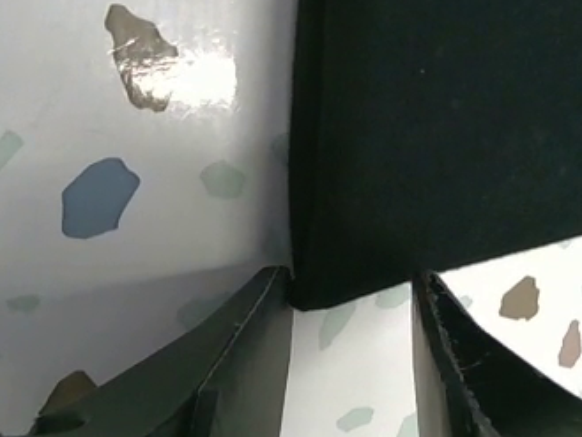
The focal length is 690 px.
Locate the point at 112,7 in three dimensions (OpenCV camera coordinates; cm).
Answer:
(-2.9, -3.5, 11.6)

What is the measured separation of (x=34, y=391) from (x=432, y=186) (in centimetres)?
8.9

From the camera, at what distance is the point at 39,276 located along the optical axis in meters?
0.129

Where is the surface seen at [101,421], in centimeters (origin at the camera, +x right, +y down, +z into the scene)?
(-1.9, 2.1, 7.6)

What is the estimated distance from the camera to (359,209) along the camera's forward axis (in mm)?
151

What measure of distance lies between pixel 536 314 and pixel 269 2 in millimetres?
137

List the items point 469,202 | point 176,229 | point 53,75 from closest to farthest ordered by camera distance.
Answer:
point 53,75 → point 176,229 → point 469,202

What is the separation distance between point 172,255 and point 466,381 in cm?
7.2

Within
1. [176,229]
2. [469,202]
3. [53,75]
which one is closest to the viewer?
[53,75]

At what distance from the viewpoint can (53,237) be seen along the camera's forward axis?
0.127 metres

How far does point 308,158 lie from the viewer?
145 millimetres

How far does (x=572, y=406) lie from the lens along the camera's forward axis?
0.251 feet

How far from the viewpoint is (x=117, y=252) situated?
0.134 meters

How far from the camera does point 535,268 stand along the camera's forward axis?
203mm

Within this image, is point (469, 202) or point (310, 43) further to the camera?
point (469, 202)

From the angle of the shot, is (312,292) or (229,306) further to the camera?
(312,292)

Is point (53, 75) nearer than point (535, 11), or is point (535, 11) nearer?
point (53, 75)

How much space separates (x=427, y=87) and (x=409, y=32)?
0.042 feet

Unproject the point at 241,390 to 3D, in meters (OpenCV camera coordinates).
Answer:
(-0.006, 0.023, 0.097)

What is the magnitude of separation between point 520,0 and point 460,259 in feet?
0.216

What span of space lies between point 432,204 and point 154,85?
0.224 ft

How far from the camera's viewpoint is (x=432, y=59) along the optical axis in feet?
0.457

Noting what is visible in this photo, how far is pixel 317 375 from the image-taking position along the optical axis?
0.173 meters
